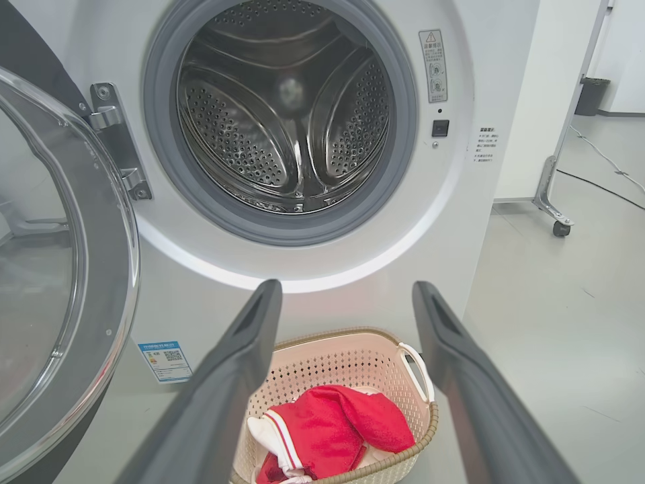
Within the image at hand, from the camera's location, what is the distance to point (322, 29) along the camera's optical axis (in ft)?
2.081

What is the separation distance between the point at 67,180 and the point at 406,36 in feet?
1.214

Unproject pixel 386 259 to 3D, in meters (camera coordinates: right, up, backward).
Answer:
(0.101, -0.028, -0.504)

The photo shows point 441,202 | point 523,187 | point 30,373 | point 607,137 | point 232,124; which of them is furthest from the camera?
point 607,137

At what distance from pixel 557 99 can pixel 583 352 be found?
0.783 metres

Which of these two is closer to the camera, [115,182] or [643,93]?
[115,182]

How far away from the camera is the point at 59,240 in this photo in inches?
12.00

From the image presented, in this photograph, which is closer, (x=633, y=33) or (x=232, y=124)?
(x=232, y=124)

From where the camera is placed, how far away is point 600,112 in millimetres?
2718

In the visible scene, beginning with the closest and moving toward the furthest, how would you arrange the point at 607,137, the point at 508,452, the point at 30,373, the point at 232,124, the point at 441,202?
the point at 508,452 < the point at 30,373 < the point at 441,202 < the point at 232,124 < the point at 607,137

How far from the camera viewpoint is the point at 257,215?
0.491m

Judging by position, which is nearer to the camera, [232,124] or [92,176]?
[92,176]

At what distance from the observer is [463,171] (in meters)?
0.435

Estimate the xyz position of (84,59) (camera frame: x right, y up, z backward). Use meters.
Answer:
(-0.249, 0.191, -0.366)

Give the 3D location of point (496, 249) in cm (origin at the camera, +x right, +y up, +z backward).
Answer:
(55.7, -2.3, -100.2)

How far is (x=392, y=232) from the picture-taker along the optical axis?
19.51 inches

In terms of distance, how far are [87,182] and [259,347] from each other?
28.7 centimetres

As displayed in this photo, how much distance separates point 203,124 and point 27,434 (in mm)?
647

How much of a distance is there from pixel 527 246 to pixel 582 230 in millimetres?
284

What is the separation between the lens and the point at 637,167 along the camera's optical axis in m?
1.636

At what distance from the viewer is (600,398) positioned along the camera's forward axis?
549 mm

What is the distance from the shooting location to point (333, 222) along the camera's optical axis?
1.568ft

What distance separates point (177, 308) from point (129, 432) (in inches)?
9.43
